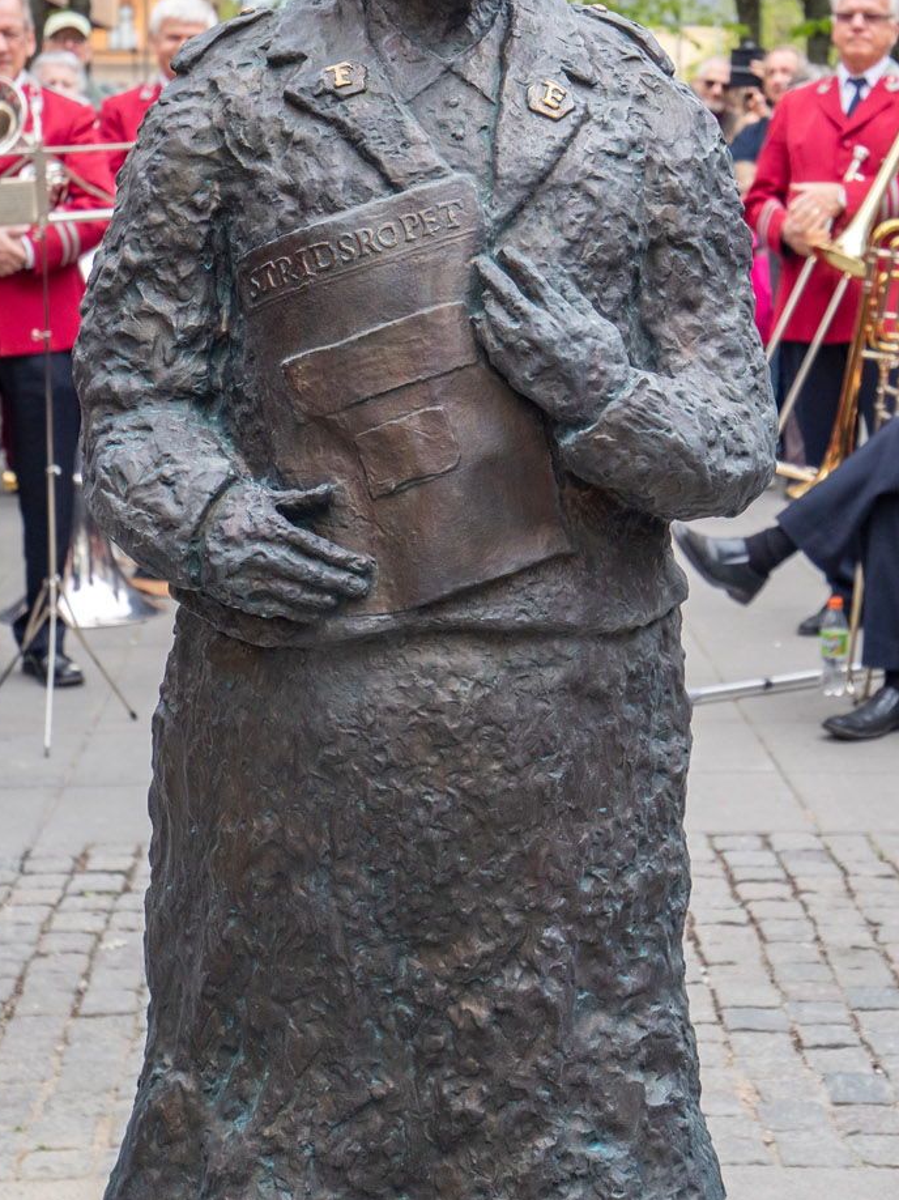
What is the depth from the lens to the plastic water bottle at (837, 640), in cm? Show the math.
Edges: (834, 596), (835, 697)
True size across the line of sight: about 35.2 cm
Size in pixels = sqrt((835 - 834)^2 + (697 - 596)^2) = 101 px
Focal length: about 2350 px
Distance = focal length * true size / size in pixels = 2350 * 35.2 / 101 = 819.0 cm
